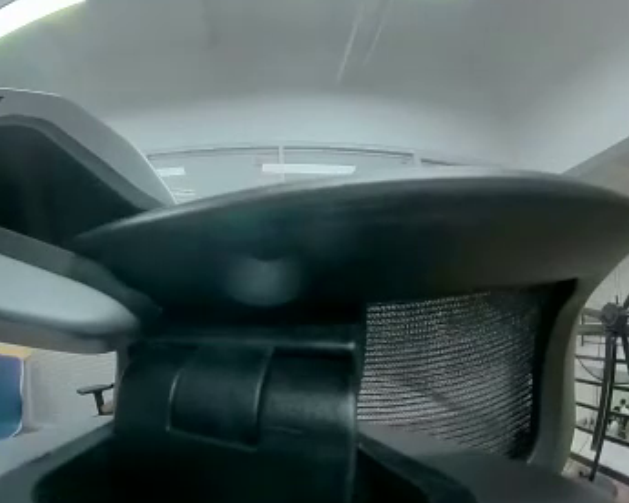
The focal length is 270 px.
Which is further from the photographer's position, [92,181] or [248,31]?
[248,31]

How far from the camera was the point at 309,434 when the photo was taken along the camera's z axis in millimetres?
76

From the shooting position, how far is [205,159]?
196.2 centimetres

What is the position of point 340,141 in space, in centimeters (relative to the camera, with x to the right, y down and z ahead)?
(22.2, -85.9, 219.6)

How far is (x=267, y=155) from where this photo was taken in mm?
2058

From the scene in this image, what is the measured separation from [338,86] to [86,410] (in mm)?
3346

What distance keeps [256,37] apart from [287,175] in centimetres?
144.0

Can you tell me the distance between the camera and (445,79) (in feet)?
8.255

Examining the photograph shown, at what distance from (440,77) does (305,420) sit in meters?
3.216

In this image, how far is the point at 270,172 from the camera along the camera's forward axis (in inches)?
80.32

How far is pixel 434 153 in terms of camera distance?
235.1cm

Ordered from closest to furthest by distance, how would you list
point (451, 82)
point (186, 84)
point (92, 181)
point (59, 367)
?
1. point (92, 181)
2. point (59, 367)
3. point (186, 84)
4. point (451, 82)

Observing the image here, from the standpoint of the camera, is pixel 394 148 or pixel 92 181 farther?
pixel 394 148

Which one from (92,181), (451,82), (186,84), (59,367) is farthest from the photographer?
(451,82)

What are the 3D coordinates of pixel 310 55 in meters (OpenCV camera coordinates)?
(0.057, -1.733, 2.288)

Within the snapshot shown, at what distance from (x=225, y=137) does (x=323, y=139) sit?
76.0 cm

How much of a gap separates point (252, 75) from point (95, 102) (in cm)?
143.6

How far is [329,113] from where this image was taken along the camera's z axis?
7.303 ft

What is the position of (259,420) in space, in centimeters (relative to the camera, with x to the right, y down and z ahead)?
(-1.5, 5.3, 7.7)

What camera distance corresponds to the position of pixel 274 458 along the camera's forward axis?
0.073 m

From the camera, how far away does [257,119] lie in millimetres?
2104

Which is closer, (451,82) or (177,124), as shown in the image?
(177,124)

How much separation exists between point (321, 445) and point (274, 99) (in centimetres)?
248.0
